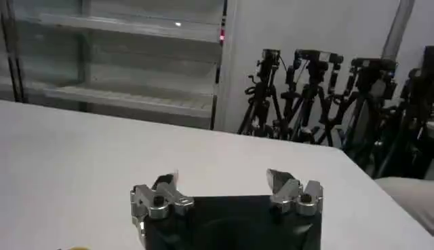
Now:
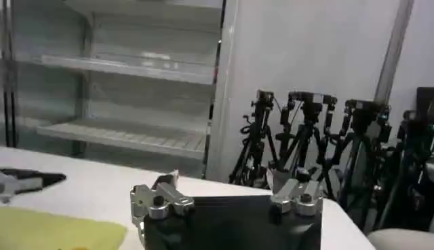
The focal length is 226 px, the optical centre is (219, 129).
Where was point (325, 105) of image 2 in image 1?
[331, 64]
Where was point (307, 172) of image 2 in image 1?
[310, 131]
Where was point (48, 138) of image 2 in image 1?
[55, 101]
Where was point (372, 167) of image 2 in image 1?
[374, 125]
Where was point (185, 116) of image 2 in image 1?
[189, 78]
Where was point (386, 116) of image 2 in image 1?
[393, 73]
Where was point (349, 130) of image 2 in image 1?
[353, 89]
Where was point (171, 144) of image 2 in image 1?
[177, 104]
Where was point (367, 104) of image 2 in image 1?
[374, 62]
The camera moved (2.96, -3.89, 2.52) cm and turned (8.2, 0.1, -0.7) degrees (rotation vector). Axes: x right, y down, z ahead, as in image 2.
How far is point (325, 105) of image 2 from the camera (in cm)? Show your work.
Match in image 1: (331, 64)
Lens distortion: small
Corrected for the turn = (331, 64) rotated by (-8.2, -0.1, 0.7) degrees = (328, 99)
Parallax in y = 99 − 105 = -6 px, too small to triangulate
Depth by eye ≈ 139.9 cm
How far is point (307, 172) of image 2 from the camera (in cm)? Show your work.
Match in image 1: (310, 131)
Lens distortion: small
Corrected for the turn = (310, 131) rotated by (-8.2, -0.1, 0.7) degrees = (310, 165)
Parallax in y = 165 − 172 = -7 px, too small to triangulate
Depth by eye ≈ 127.1 cm
